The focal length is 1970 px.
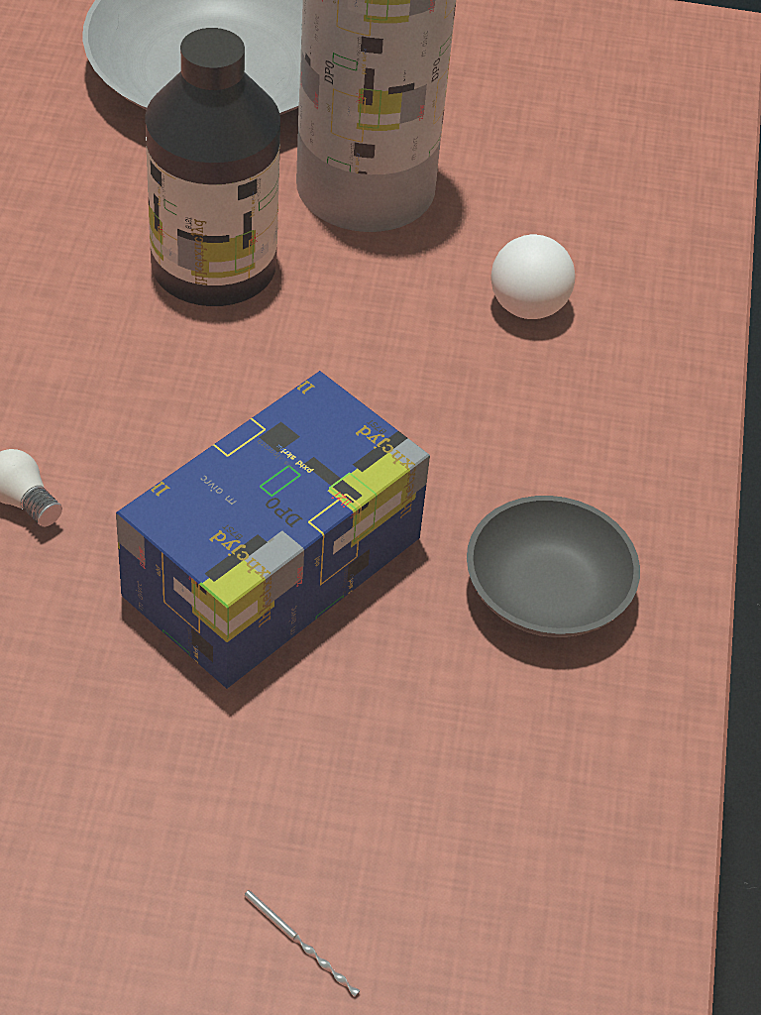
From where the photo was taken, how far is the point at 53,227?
1038 mm

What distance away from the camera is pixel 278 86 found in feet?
3.663

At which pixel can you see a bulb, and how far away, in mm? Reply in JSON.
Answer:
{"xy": [26, 488], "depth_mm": 900}

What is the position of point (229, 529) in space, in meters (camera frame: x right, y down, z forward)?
(-0.064, 0.009, 0.840)

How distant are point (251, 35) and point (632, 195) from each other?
245 millimetres

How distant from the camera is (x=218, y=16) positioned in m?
1.151

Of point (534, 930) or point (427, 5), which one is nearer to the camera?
point (534, 930)

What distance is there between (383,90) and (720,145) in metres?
0.234

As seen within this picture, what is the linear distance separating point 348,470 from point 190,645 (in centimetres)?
10.3

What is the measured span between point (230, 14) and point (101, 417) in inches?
12.47

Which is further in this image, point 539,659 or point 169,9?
point 169,9

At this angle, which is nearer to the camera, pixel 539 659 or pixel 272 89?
pixel 539 659

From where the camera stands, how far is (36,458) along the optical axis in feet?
3.076

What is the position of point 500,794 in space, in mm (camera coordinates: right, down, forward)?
(51, 122, 836)

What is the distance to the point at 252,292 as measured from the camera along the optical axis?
1.012m

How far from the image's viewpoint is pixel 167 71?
1.119 meters

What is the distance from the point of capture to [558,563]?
0.912 meters

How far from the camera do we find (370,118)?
0.992 meters

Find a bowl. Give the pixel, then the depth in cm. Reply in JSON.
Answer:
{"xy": [553, 565], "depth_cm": 91.1}
